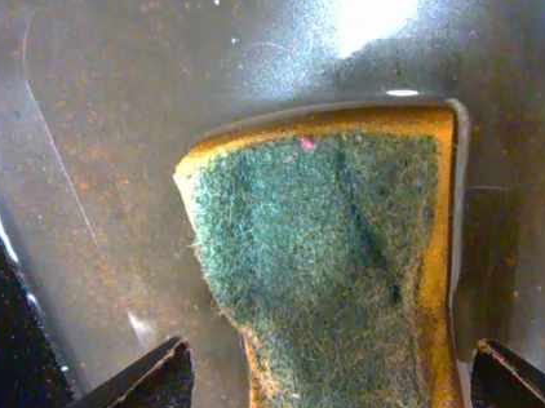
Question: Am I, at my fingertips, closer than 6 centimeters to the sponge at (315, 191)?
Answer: yes

